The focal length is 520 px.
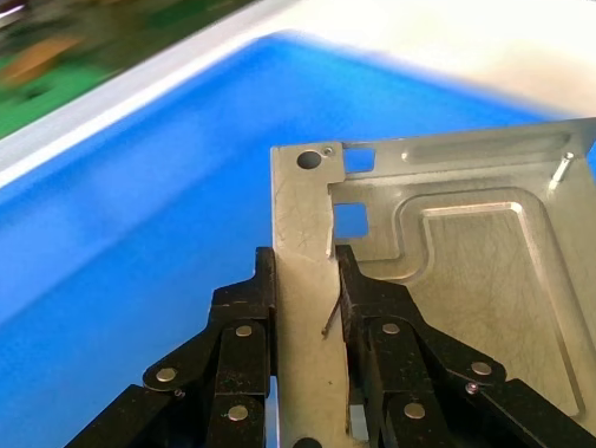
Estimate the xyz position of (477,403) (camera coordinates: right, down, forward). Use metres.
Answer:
(0.035, 0.035, 0.101)

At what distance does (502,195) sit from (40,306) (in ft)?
0.903

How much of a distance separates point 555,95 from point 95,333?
17.35 inches

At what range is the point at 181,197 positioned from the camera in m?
0.376

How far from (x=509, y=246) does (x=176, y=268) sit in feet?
0.707

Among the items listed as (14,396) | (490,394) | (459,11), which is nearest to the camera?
(490,394)

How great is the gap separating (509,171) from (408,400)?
4.76 inches

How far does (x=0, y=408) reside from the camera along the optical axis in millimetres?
270

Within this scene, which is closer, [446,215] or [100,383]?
[446,215]

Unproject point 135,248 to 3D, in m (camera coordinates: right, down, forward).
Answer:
(-0.111, 0.017, 0.344)

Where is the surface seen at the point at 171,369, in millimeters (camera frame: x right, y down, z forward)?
(-27, 31, 107)

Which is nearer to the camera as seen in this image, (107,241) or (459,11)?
(107,241)

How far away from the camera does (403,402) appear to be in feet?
0.320

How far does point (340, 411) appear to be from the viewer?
0.135m

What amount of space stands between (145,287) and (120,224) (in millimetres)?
61

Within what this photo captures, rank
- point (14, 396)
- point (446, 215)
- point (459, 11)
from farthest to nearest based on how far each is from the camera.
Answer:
point (459, 11), point (14, 396), point (446, 215)

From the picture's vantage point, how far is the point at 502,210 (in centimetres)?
18.6

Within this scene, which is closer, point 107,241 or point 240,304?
point 240,304

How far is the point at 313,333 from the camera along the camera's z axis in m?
0.146

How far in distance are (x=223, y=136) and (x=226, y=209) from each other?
0.251ft

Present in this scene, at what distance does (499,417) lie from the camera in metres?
0.096

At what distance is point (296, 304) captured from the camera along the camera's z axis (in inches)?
5.96

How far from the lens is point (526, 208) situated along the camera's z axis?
0.610 feet
